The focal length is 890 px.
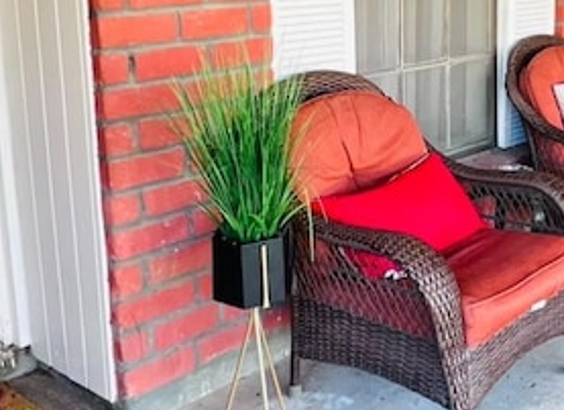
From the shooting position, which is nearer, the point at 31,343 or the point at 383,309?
the point at 383,309

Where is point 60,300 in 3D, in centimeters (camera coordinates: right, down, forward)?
(-62, 27, 265)

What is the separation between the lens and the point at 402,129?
9.00 feet

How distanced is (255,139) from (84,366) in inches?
36.1

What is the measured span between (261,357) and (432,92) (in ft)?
4.88

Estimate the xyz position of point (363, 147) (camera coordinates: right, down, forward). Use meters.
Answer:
(0.24, -0.17, 2.64)

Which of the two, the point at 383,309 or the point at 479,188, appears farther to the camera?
the point at 479,188

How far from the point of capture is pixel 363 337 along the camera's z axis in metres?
2.40

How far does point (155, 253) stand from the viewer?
2.49 metres

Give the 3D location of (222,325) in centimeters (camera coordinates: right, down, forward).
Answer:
(-17, 35, 272)

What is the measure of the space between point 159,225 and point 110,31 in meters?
0.54

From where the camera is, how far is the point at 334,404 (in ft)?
8.55

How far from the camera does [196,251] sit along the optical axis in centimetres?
260

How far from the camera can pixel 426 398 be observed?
243 cm

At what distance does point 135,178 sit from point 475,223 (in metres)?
1.01

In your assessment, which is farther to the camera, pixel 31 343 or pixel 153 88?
pixel 31 343

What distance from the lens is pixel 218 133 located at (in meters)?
2.11

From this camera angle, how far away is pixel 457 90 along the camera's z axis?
3.47 m

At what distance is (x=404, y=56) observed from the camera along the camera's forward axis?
10.5 ft

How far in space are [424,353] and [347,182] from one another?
59cm

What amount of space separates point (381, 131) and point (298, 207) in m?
0.51
